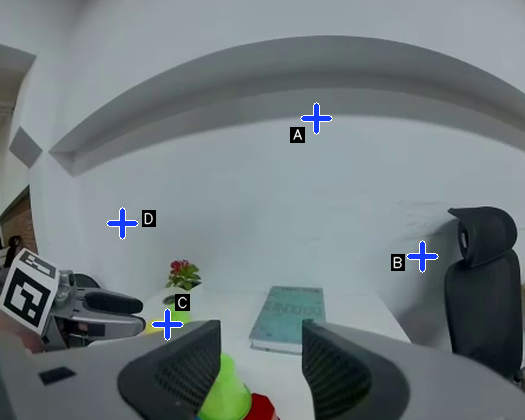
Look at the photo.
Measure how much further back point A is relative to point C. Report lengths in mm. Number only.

99

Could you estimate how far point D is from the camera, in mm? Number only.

682

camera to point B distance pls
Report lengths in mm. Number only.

462

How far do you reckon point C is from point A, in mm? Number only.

743

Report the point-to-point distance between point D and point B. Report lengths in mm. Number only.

1179

